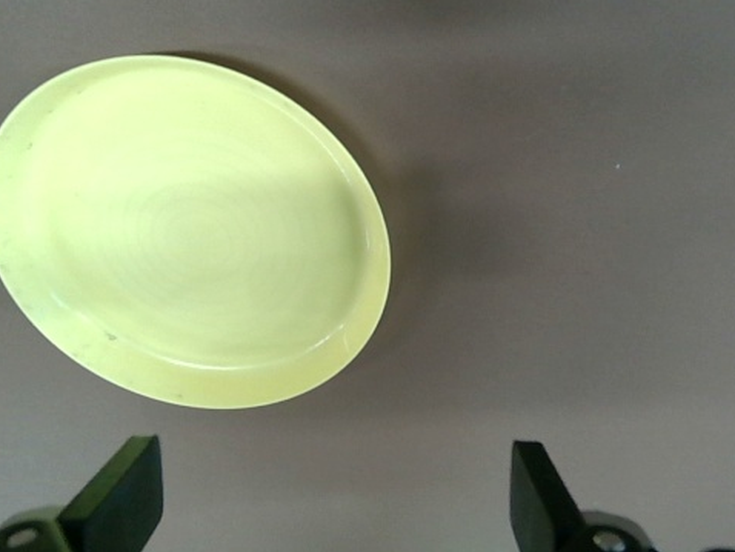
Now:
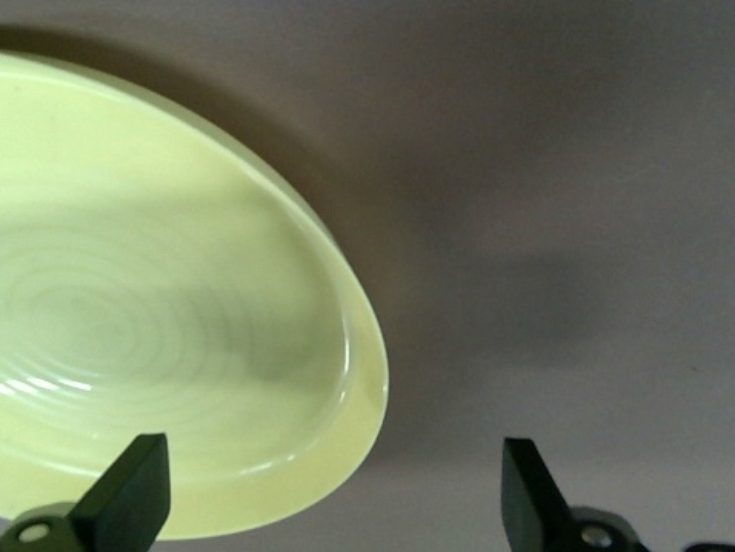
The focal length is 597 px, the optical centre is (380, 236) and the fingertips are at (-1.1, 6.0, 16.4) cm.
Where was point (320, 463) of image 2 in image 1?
[345, 340]
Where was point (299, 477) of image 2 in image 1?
[331, 353]
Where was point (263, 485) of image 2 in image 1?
[306, 362]
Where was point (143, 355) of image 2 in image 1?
[233, 274]
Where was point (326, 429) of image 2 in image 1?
[351, 317]
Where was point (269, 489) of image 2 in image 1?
[310, 364]
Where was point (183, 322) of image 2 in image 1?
[263, 247]
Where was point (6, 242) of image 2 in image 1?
[162, 189]
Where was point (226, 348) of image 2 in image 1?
[289, 266]
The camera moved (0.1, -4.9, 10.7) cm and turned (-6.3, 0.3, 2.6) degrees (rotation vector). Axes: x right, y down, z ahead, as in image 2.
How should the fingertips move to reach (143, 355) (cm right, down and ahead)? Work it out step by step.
In image 1: (233, 274)
Lens distortion: small
Corrected for the turn = (233, 274) rotated by (6.3, -0.3, -2.6) degrees = (230, 215)
Parallax in y = 215 − 355 = -140 px
Pixels from centre = 215 − 236 = -21 px
Depth = (focal length × move down − pixels from centre × move ahead) ÷ parallax = (597 × (-4.9) − (-21) × 10.7) ÷ (-140) = (-2925.3 − (-224.7)) ÷ (-140) = -2700.6 ÷ (-140) = 19.3 cm
Right of the camera = (x − centre x) × depth ÷ focal length = (143 − 380) × 19.3 ÷ 597 = -7.7 cm
Down from the camera = (y − centre y) × depth ÷ focal length = (355 − 236) × 19.3 ÷ 597 = 3.8 cm
From the fingertips = (right, down, depth) − fingertips = (-7.7, 3.8, 19.3) − (-1.1, 6.0, 16.4) = (-6.6, -2.2, 2.9) cm
Would closing now pinch that exact spot? no
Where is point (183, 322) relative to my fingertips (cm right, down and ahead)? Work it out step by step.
In image 1: (263, 247)
Lens distortion: small
Corrected for the turn = (263, 247) rotated by (6.3, -0.3, -2.6) degrees = (258, 187)
Parallax in y = 187 − 322 = -135 px
Pixels from centre = 187 − 236 = -49 px
Depth = (focal length × move down − pixels from centre × move ahead) ÷ parallax = (597 × (-4.9) − (-49) × 10.7) ÷ (-135) = (-2925.3 − (-524.3)) ÷ (-135) = -2401 ÷ (-135) = 17.8 cm
Right of the camera = (x − centre x) × depth ÷ focal length = (183 − 380) × 17.8 ÷ 597 = -5.9 cm
Down from the camera = (y − centre y) × depth ÷ focal length = (322 − 236) × 17.8 ÷ 597 = 2.6 cm
From the fingertips = (right, down, depth) − fingertips = (-5.9, 2.6, 17.8) − (-1.1, 6.0, 16.4) = (-4.8, -3.4, 1.4) cm
Would closing now pinch that exact spot? no
